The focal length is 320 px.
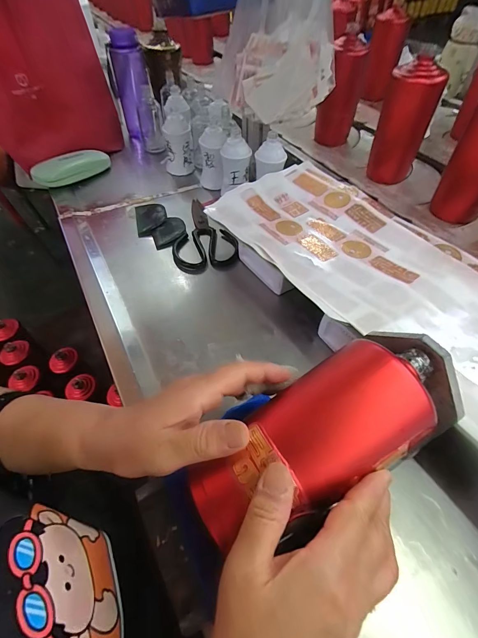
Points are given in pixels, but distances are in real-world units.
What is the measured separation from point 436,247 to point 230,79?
39.3cm

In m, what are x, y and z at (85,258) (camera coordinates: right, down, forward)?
(-0.236, -0.093, 0.486)

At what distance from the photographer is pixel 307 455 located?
7.99 inches

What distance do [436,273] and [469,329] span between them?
8.7cm

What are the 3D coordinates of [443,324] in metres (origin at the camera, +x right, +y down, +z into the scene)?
(0.225, 0.006, 0.348)

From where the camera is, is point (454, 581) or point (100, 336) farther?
point (100, 336)

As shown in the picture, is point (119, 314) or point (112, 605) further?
point (119, 314)

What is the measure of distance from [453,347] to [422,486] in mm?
142

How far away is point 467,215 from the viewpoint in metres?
0.514

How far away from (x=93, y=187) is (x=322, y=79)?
18.21 inches

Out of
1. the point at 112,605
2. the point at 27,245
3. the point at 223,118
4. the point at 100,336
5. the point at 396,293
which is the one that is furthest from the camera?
the point at 27,245

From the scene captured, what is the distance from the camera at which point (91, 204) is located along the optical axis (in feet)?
1.922

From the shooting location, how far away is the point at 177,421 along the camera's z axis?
0.213 m

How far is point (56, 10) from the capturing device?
0.527 meters

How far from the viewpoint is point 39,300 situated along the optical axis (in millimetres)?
1282

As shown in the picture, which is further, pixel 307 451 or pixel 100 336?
pixel 100 336

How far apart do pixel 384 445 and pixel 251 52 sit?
533 mm

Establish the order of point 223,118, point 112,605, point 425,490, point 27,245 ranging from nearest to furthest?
1. point 112,605
2. point 425,490
3. point 223,118
4. point 27,245

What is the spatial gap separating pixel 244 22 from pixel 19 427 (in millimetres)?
547

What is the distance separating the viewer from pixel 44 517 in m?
0.229

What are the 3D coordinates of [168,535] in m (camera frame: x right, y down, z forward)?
(-0.057, 0.177, 0.257)

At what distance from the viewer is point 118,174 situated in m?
0.670

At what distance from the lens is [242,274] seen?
48.2 centimetres
